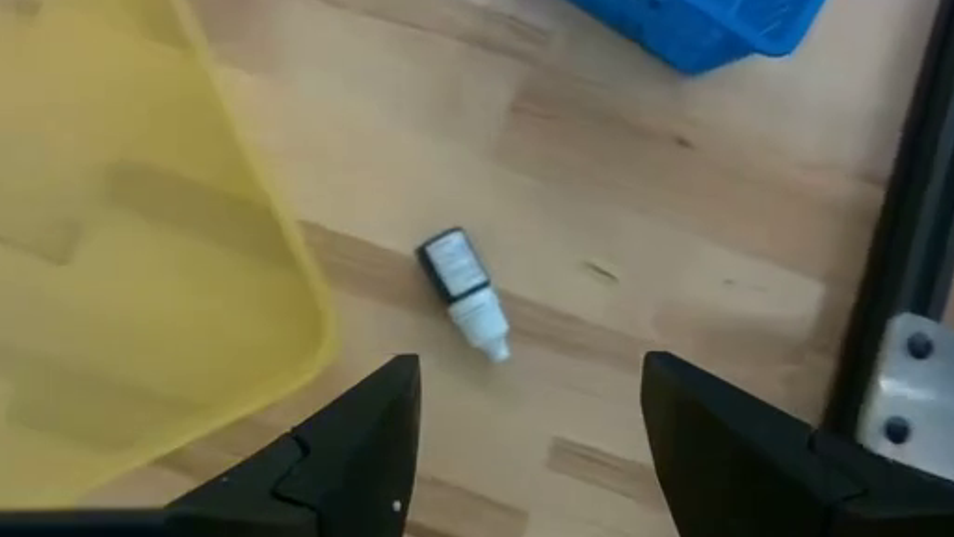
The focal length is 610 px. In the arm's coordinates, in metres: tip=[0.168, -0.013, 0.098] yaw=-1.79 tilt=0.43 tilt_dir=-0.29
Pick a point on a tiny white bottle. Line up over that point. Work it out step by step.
Tiny white bottle: pixel (460, 292)
Where the gripper would land: (505, 361)
Error right in the image ≈ -0.017 m
Error up in the image ≈ 0.024 m
Image right, in the arm's axes = (cos(yaw), sin(yaw)) = (cos(-1.79), sin(-1.79)) = (-0.217, -0.976)
Image up, in the arm's axes = (-sin(yaw), cos(yaw)) = (0.976, -0.217)
Move = error right * image right + error up * image up = -0.017 * (-0.217, -0.976) + 0.024 * (0.976, -0.217) = (0.027, 0.011) m
Target = tip + move = (0.168, -0.013) + (0.027, 0.011) = (0.195, -0.002) m
Distance to move = sqrt(0.027^2 + 0.011^2) = 0.029 m
Already lined up (within 0.02 m)? 0.029 >= 0.02, so no
